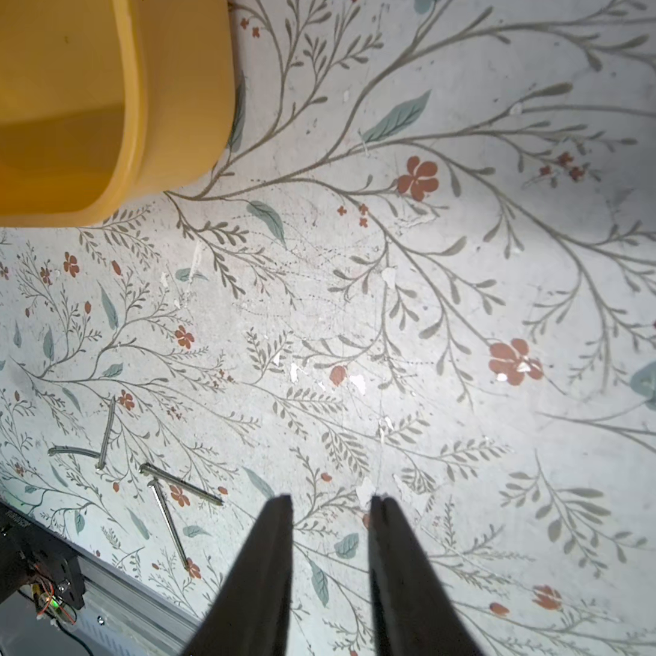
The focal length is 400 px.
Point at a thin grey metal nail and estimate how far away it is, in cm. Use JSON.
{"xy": [154, 484], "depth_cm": 30.3}
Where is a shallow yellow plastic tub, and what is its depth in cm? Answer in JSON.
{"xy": [25, 63], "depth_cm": 23.9}
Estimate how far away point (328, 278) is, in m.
0.188
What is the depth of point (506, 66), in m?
0.134
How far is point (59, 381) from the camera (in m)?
0.328
